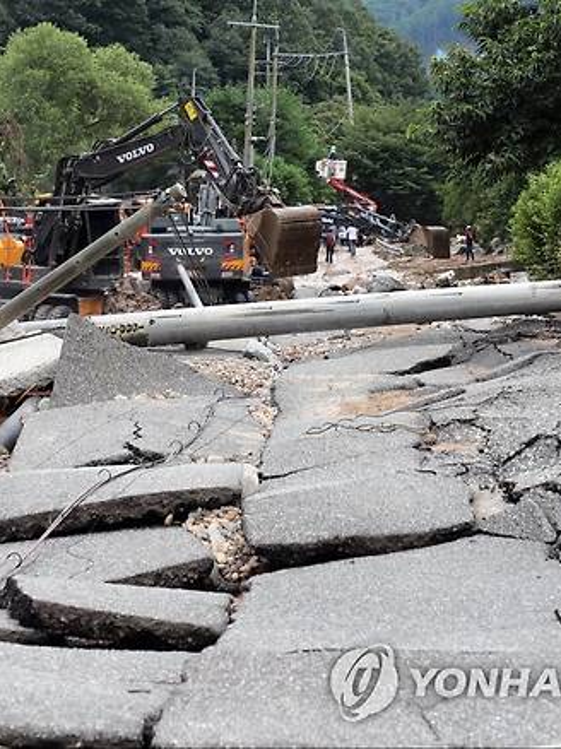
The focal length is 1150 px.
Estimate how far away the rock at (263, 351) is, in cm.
1104.7
